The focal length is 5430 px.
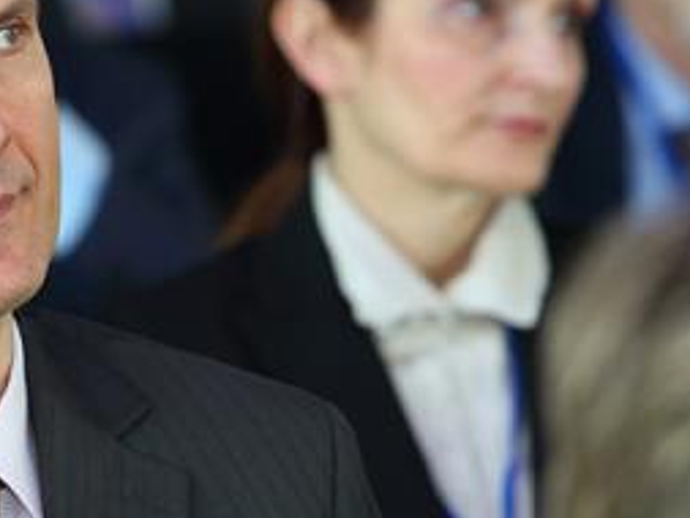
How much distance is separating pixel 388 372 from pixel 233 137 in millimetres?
3377

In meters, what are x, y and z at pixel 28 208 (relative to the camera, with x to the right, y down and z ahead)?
(-0.25, -0.04, 4.35)

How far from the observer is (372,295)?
5973 millimetres

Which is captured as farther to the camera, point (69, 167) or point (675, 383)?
point (69, 167)

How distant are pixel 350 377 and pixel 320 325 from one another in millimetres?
78

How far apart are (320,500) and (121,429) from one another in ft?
0.57

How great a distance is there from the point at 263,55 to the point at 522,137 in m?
0.44

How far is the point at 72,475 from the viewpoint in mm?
4339

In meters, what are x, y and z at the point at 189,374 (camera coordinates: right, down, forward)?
(-0.13, 0.10, 4.63)

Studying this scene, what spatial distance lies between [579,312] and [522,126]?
10.9ft

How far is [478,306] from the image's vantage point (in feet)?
19.6

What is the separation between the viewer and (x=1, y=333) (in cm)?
441

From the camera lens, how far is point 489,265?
6.07 m

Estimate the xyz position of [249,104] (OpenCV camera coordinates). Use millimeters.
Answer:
(-162, -262, 9226)

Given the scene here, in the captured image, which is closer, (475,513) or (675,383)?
(675,383)

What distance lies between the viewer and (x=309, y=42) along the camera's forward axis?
20.9ft

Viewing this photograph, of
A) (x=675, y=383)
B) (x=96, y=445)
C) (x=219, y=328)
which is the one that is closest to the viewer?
(x=675, y=383)

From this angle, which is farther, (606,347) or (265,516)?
(265,516)

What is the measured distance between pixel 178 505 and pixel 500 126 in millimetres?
1901

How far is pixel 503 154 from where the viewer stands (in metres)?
6.18

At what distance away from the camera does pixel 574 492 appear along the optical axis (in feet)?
9.54

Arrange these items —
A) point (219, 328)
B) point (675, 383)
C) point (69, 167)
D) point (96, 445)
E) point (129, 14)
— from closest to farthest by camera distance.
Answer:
point (675, 383) < point (96, 445) < point (219, 328) < point (69, 167) < point (129, 14)

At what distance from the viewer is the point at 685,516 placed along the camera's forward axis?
2.74 meters
